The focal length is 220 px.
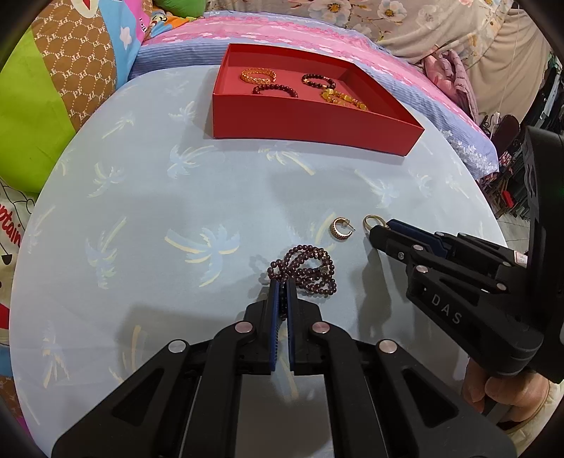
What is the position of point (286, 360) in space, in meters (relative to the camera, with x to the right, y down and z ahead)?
(0.003, 0.077, 0.111)

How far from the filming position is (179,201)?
0.150 m

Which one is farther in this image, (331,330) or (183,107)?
(183,107)

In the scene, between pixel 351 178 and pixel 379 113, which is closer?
pixel 351 178

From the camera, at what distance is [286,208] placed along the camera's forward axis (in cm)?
16.4

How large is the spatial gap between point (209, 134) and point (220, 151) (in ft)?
0.096

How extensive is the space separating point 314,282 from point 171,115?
0.760 feet

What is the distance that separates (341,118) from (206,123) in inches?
5.48

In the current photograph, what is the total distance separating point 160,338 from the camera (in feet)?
0.332

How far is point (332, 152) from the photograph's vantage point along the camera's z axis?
21.0 cm

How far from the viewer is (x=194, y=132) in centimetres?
19.1

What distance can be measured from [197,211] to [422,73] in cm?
143.7

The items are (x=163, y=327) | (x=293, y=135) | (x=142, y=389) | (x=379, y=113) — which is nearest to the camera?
(x=142, y=389)

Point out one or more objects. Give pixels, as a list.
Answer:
- dark purple bead bracelet (306, 269)

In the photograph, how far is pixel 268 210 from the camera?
0.160 metres

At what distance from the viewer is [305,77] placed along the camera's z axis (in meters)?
0.313

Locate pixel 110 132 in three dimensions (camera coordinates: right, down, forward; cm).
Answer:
(-20.0, -11.2, 17.5)

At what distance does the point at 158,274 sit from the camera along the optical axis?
0.120 meters
